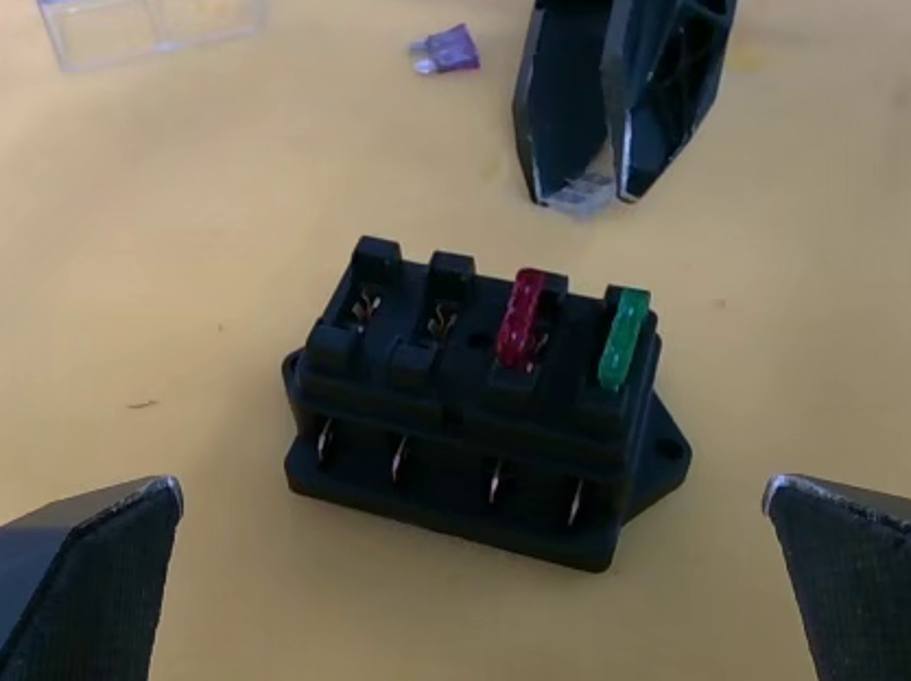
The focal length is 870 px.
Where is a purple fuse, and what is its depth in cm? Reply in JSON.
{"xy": [442, 51], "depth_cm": 25.7}
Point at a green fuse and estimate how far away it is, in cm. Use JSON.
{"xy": [628, 337], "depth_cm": 14.1}
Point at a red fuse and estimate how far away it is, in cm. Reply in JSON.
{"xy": [525, 317], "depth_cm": 14.4}
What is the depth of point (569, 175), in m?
0.221
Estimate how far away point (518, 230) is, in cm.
21.7
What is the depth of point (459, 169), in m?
0.232
